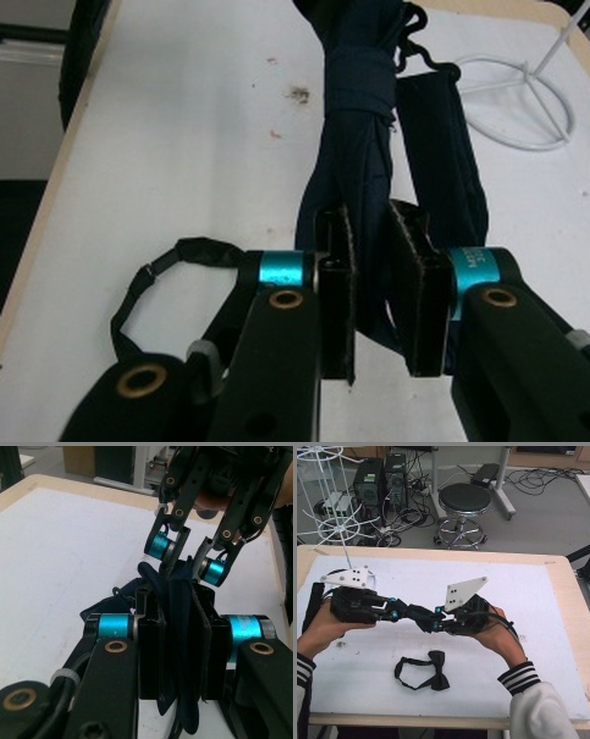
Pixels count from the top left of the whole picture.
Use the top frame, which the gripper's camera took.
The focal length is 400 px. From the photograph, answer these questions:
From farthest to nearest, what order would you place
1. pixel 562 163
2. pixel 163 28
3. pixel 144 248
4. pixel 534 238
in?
pixel 163 28
pixel 562 163
pixel 534 238
pixel 144 248

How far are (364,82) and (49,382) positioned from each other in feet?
0.721

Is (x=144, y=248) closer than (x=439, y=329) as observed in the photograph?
No

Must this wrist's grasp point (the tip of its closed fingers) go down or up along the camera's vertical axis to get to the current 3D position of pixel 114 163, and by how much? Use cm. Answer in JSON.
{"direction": "up", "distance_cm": 4.7}

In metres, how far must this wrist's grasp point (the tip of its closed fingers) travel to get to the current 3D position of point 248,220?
0.174

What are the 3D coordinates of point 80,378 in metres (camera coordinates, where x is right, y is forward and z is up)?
(-0.110, 0.215, -0.082)

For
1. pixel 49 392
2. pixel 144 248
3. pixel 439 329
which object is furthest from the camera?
pixel 144 248

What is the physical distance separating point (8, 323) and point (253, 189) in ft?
0.530

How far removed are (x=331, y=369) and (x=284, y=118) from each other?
0.281 meters

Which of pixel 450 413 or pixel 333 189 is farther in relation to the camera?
pixel 450 413

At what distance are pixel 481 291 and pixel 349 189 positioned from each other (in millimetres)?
38

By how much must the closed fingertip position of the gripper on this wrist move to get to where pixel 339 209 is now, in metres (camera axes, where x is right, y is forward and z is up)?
(-0.007, -0.017, 0.009)

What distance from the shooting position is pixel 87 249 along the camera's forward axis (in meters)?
0.255

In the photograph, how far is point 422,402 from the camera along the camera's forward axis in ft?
0.732

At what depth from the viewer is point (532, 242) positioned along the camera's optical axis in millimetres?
293

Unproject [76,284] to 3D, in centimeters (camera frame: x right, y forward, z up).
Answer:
(-12.6, 24.3, -3.7)

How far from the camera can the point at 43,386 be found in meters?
0.212

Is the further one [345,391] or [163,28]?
[163,28]

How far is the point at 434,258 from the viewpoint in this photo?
7.5cm

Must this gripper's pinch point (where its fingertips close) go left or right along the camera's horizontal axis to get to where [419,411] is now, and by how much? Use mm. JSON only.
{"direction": "right", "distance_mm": 52}

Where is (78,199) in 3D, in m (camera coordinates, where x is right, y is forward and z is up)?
(-0.142, 0.274, 0.014)

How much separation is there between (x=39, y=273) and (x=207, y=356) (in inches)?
8.89

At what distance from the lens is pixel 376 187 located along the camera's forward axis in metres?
0.093

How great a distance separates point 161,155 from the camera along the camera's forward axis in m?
0.302

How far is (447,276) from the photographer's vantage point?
7.3 cm

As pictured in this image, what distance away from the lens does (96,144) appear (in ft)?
0.990
